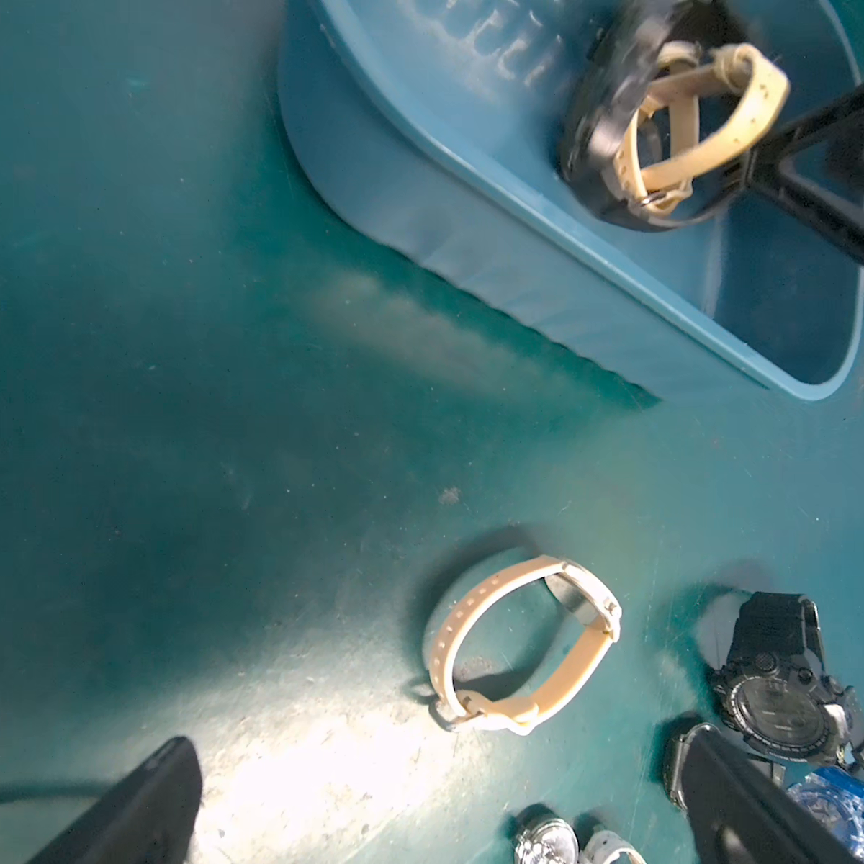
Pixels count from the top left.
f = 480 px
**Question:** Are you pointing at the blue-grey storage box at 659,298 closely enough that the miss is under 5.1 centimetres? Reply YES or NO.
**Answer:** NO

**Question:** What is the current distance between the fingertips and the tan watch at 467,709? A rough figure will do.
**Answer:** 8 centimetres

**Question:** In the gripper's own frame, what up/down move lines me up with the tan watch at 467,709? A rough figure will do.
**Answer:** down by 6 centimetres

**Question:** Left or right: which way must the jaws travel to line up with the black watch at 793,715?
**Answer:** right

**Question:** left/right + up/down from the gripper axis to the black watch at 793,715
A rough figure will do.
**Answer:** right by 16 centimetres and down by 11 centimetres

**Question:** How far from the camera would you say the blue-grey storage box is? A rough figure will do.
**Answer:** 14 centimetres

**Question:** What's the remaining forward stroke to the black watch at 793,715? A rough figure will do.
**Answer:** 8 centimetres

